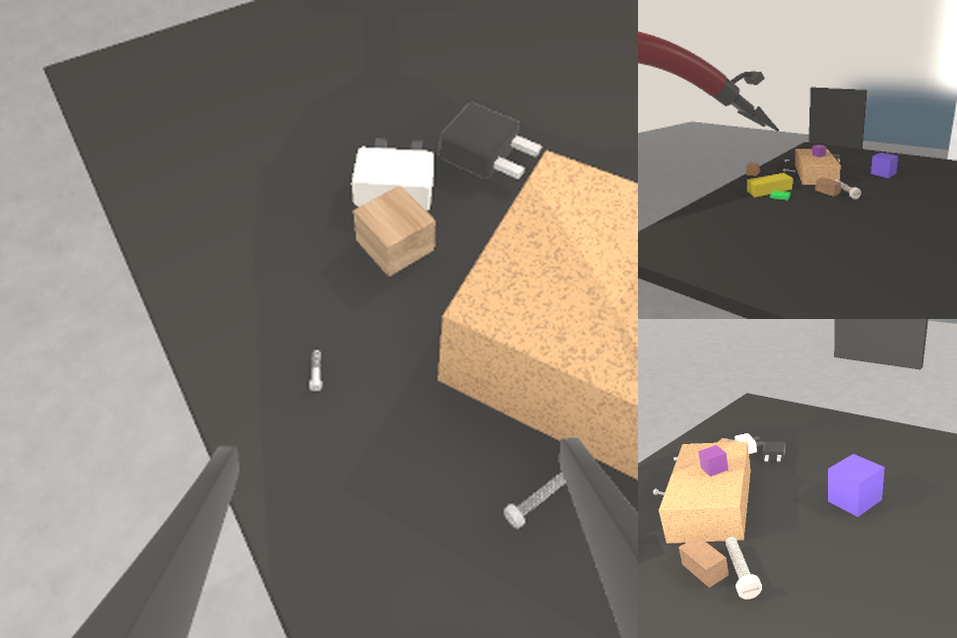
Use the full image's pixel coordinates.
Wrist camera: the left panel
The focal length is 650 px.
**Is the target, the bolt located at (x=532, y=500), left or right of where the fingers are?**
right

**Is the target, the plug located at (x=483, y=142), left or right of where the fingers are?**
right

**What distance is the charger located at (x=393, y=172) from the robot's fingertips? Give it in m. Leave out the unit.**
0.236

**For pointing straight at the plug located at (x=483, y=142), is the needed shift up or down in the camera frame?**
up

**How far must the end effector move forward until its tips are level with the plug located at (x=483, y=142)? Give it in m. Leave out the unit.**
0.253

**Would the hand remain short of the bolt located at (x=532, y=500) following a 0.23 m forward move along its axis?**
Nope.

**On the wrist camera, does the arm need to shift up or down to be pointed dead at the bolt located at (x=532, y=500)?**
down

